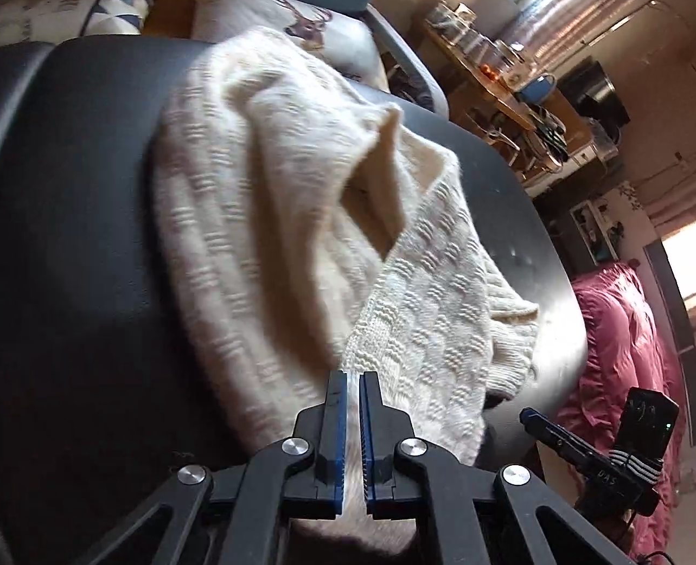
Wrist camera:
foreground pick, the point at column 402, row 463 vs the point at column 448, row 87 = point at column 402, row 463
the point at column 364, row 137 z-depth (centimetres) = 21
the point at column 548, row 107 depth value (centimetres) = 166
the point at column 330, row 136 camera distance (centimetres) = 20
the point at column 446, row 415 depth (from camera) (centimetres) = 19
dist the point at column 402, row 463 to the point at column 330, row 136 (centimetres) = 19
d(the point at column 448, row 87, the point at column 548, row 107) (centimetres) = 90
